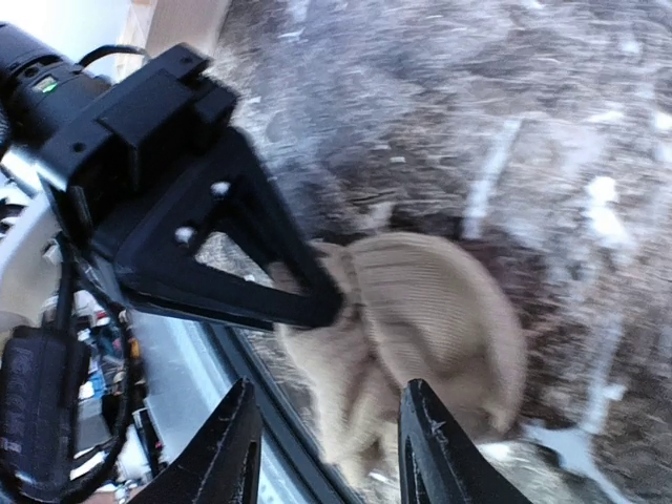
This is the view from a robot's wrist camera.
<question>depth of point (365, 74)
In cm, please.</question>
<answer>13 centimetres</answer>
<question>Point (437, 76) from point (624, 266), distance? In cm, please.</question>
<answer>8 centimetres</answer>
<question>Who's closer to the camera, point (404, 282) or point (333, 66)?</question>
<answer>point (404, 282)</answer>
